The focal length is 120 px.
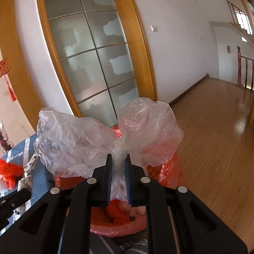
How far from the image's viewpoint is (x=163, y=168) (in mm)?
233

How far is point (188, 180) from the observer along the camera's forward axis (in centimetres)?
84.1

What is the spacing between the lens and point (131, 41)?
3.923 ft

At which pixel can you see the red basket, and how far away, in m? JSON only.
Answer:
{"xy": [169, 168], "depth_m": 0.216}

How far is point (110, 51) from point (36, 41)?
87.1 cm

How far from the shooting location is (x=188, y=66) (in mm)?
1859

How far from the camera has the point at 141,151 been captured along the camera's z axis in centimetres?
11.6

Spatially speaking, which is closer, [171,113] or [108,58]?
[171,113]

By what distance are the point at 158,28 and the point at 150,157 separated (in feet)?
5.699

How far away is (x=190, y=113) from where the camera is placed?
1.578m

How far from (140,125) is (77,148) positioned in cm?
6.9

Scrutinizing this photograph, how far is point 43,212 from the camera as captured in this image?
4.3 cm

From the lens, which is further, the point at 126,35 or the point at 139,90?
the point at 139,90

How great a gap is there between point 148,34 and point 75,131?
1.508 metres

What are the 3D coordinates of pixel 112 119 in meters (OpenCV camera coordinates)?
(-0.190, -0.102, 1.577)

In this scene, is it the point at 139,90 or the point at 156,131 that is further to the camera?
the point at 139,90

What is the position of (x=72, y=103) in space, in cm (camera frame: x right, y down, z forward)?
(-43.0, -18.7, 87.0)

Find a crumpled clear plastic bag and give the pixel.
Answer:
(79, 140)

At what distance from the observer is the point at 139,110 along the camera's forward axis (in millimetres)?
128
